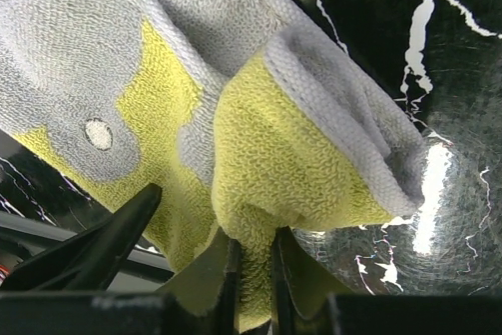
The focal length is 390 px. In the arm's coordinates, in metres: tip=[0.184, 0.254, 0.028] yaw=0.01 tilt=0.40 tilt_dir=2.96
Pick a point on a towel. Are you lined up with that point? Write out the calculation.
Towel: at (134, 52)
Where the gripper would land: (273, 190)
Offset right in the image ≈ -0.050 m
Offset up in the image ≈ 0.054 m
Image right, in the arm's axes = (cos(yaw), sin(yaw)) = (cos(0.01), sin(0.01)) = (1.000, 0.010)
Image up, in the arm's axes = (-sin(yaw), cos(yaw)) = (-0.010, 1.000)
Move = offset right · image right + offset up · image up = -0.050 · (1.000, 0.010) + 0.054 · (-0.010, 1.000) = (-0.051, 0.053) m
Target = tip + move = (0.184, 0.254) + (-0.051, 0.053) = (0.133, 0.307) m
Length of the move = √((-0.051)² + 0.053²) = 0.074 m
Lined up (within 0.02 m)? 0.074 ≥ 0.02, so no
